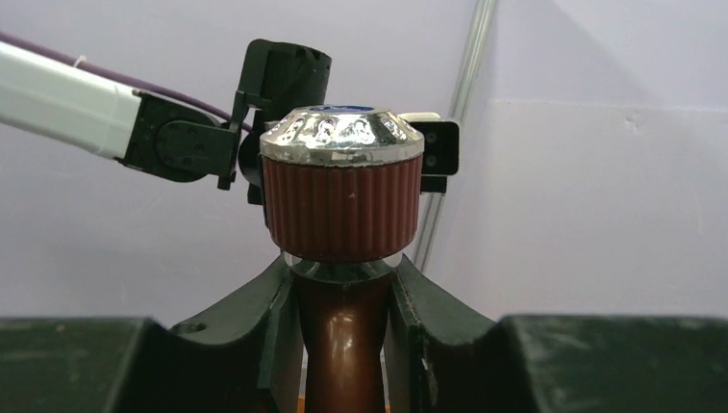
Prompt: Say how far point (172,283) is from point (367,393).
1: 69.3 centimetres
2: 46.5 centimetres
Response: 1

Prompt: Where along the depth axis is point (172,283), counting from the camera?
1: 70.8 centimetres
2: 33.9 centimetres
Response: 1

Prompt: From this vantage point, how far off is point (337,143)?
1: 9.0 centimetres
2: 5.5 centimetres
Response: 1

